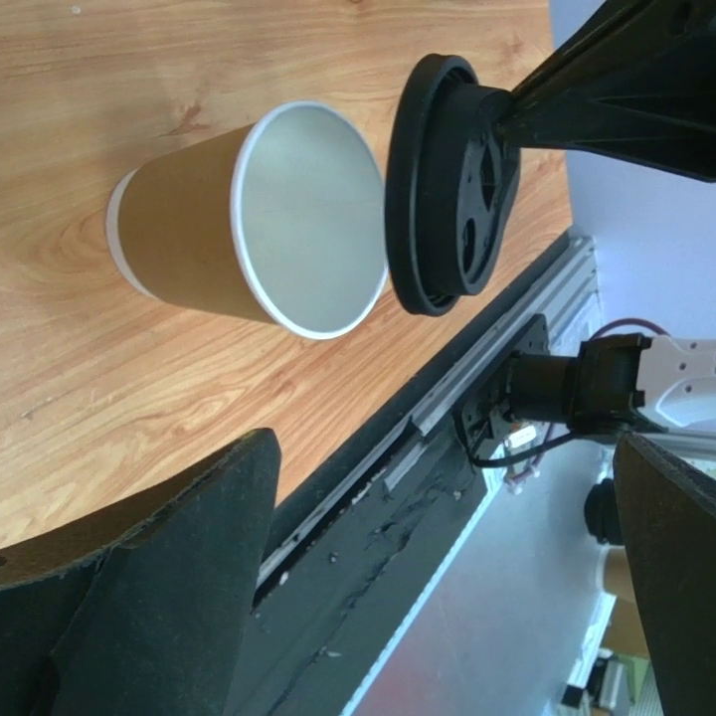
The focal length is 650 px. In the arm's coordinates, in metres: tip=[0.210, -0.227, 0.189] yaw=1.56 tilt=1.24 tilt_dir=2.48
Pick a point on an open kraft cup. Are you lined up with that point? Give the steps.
Open kraft cup: at (237, 225)
Spot straight below the gripper: (23, 404)
Error right in the picture ≈ 0.019 m
Error up in the picture ≈ 0.061 m
Picture right, in the arm's axes = (cos(yaw), sin(yaw)) = (cos(1.56), sin(1.56)) = (0.011, 1.000)
Picture up, in the arm's axes = (-sin(yaw), cos(yaw)) = (-1.000, 0.011)
Move = error right * picture right + error up * picture up = 0.019 * (0.011, 1.000) + 0.061 * (-1.000, 0.011) = (-0.061, 0.020) m
New position = tip + move = (0.210, -0.227) + (-0.061, 0.020) = (0.149, -0.207) m
Length of the move = sqrt((-0.061)^2 + 0.020^2) = 0.064 m
Lined up (within 0.02 m)? 0.064 >= 0.02, so no
